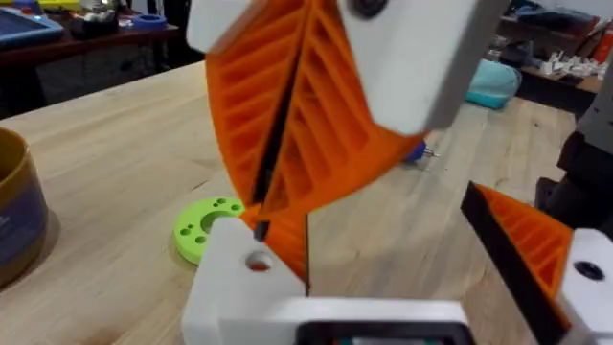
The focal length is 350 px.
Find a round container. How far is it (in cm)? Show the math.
Pixel: (24, 215)
Endpoints: (23, 139), (23, 270)
Size in pixels = 270 − 139 = 131 px
True size ≈ 11.5 cm
Depth = focal length × true size / size in pixels = 350 × 11.5 / 131 = 30.7 cm
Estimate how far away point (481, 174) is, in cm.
54.0
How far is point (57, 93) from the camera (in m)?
2.041
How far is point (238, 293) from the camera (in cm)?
14.3
